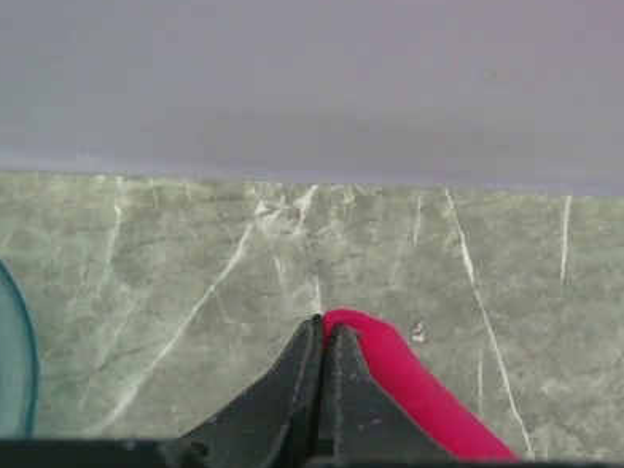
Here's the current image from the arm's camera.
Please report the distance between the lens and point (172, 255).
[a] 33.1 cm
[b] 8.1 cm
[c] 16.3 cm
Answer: [a]
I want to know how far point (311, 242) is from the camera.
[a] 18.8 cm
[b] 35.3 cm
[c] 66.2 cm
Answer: [b]
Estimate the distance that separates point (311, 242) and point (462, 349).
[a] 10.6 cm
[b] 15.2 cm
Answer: [a]
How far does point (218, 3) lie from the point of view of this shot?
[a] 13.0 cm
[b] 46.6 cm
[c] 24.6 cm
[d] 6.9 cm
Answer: [c]
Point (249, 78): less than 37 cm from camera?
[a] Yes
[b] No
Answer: [a]
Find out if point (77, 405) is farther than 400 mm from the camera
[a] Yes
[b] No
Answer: [b]
